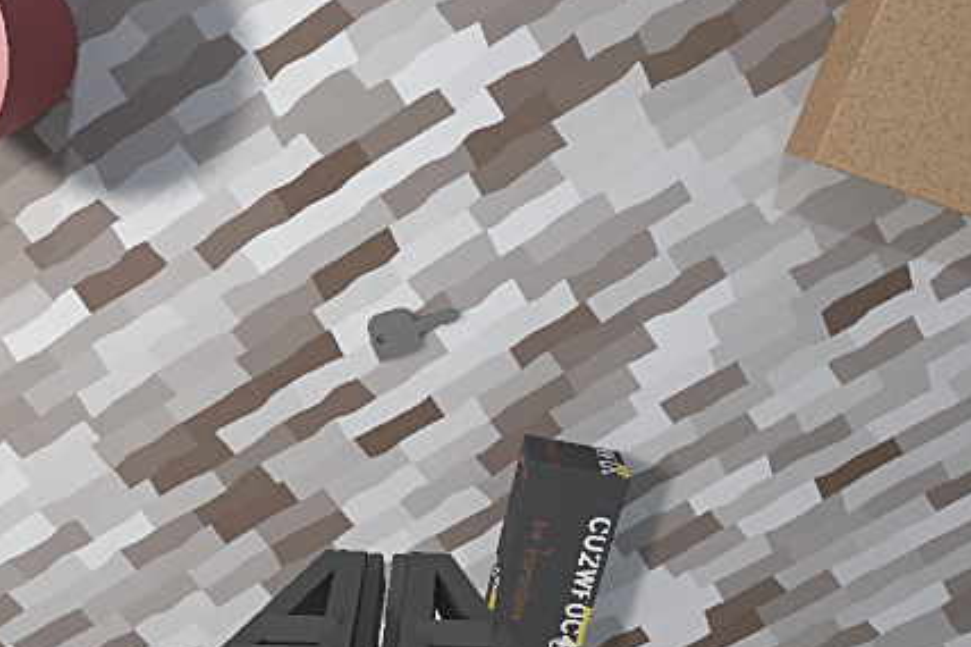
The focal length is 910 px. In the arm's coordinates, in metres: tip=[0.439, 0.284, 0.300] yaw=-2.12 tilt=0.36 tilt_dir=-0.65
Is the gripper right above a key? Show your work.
Key: pixel (404, 330)
Where the gripper would land: (436, 194)
Gap right in the image ~ -0.013 m
Gap up in the image ~ -0.058 m
Image right, in the arm's axes = (cos(yaw), sin(yaw)) = (cos(-2.12), sin(-2.12)) = (-0.522, -0.853)
Image up, in the arm's axes = (-sin(yaw), cos(yaw)) = (0.853, -0.522)
Move = gap right * image right + gap up * image up = -0.013 * (-0.522, -0.853) + (-0.058) * (0.853, -0.522) = (-0.043, 0.041) m
Goal = tip + move = (0.439, 0.284) + (-0.043, 0.041) = (0.396, 0.325) m
Distance to move = sqrt((-0.043)**2 + 0.041**2) = 0.059 m
Lined up (within 0.02 m)? 0.059 >= 0.02, so no
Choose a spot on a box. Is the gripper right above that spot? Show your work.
Box: pixel (556, 545)
Where the gripper would land: (436, 194)
Gap right in the image ~ 0.056 m
Gap up in the image ~ -0.147 m
Image right, in the arm's axes = (cos(yaw), sin(yaw)) = (cos(-2.12), sin(-2.12)) = (-0.522, -0.853)
Image up, in the arm's axes = (-sin(yaw), cos(yaw)) = (0.853, -0.522)
Move = gap right * image right + gap up * image up = 0.056 * (-0.522, -0.853) + (-0.147) * (0.853, -0.522) = (-0.155, 0.029) m
Goal = tip + move = (0.439, 0.284) + (-0.155, 0.029) = (0.284, 0.313) m
Distance to move = sqrt((-0.155)**2 + 0.029**2) = 0.158 m
Lined up (within 0.02 m)? 0.158 >= 0.02, so no
